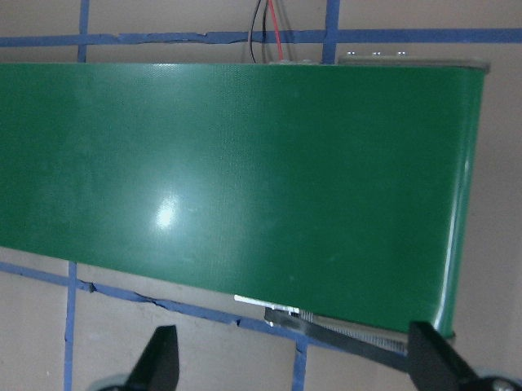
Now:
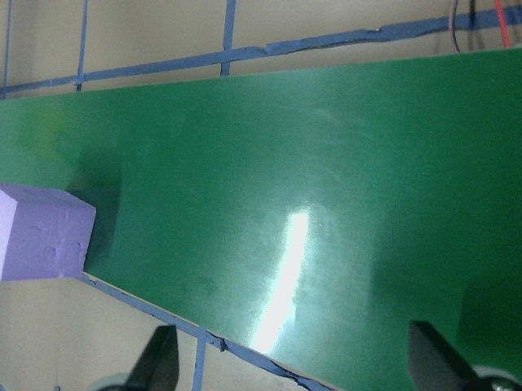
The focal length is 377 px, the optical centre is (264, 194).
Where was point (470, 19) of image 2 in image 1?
[262, 35]
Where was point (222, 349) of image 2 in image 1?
[91, 291]
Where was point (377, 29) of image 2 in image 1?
[204, 34]
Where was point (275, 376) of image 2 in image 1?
[138, 303]
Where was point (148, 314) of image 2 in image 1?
[16, 274]
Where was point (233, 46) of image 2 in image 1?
[89, 31]
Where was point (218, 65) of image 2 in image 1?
[75, 47]
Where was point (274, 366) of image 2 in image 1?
[137, 296]
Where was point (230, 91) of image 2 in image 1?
[86, 75]
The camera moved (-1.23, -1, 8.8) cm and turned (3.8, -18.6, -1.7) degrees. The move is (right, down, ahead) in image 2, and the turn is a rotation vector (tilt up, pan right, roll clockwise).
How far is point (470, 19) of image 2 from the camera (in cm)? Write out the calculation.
In image 1: (262, 35)
Lens distortion: small
Without the rotation = (262, 35) rotated by (-3.8, 18.6, 1.7) degrees = (392, 58)
Shift in x = 392 − 470 = -78 px
Pixels from centre = 392 − 264 = 128 px
Depth = (focal length × move right − pixels from centre × move ahead) / shift = (377 × (-1.23) − 128 × 8.8) / (-78) = (-463.71 − 1126.4) / (-78) = -1590.11 / (-78) = 20.4 cm
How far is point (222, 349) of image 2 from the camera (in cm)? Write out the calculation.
In image 1: (91, 291)
Lens distortion: small
Without the rotation = (91, 291) rotated by (-3.8, 18.6, 1.7) degrees = (219, 305)
Shift in y = 305 − 349 = -44 px
Pixels from centre = 305 − 194 = 111 px
Depth = (focal length × move down − pixels from centre × move ahead) / shift = (377 × (-1) − 111 × 8.8) / (-44) = (-377 − 976.8) / (-44) = -1353.8 / (-44) = 30.8 cm
